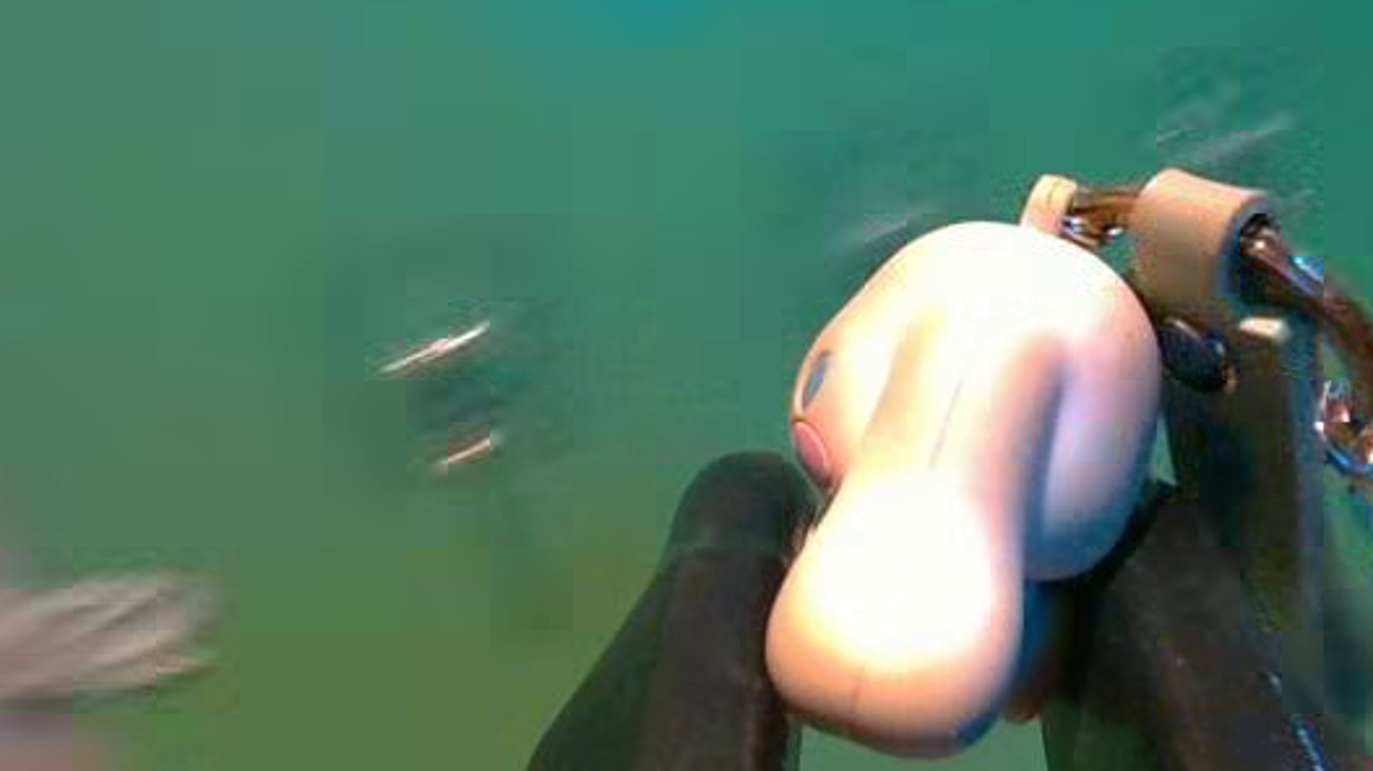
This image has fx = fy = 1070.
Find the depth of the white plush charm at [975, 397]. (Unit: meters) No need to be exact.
0.07
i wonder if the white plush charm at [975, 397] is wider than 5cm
no
